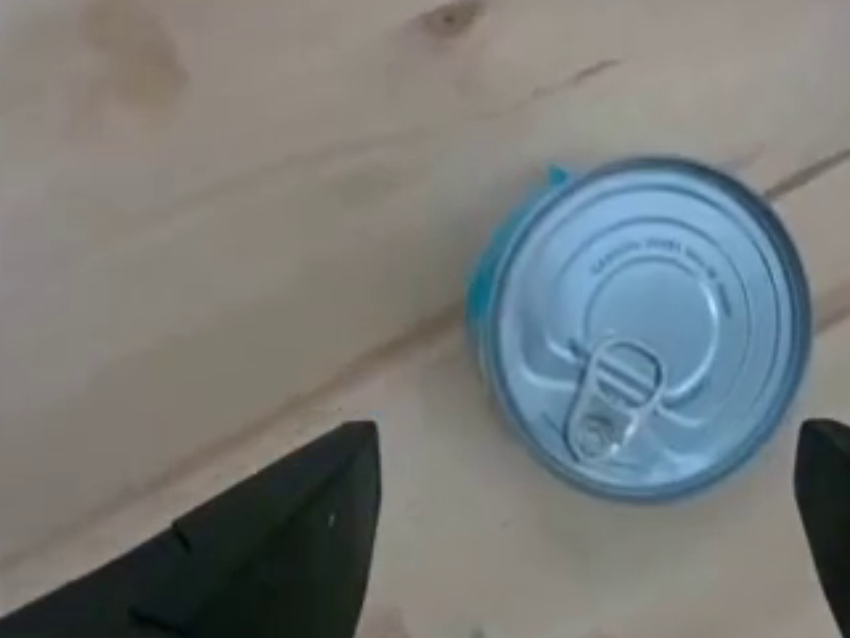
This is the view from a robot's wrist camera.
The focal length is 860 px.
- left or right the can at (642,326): right
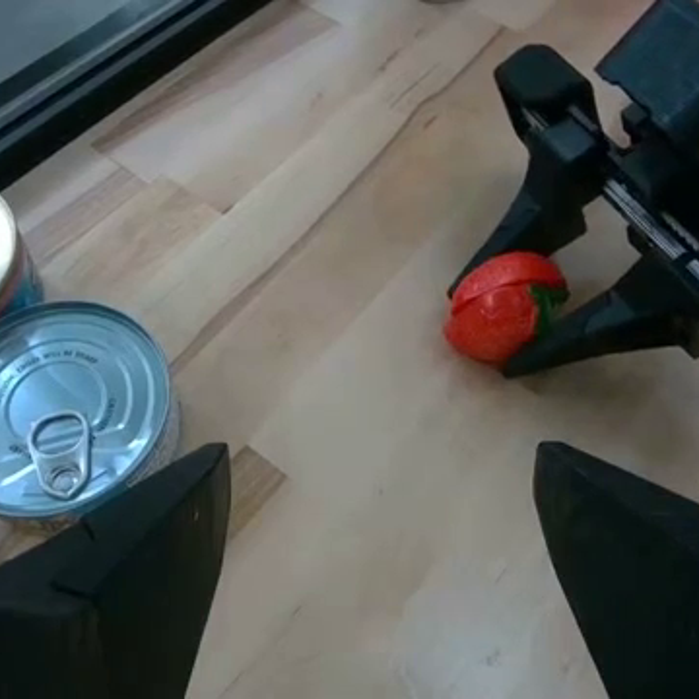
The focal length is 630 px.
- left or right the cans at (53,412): left
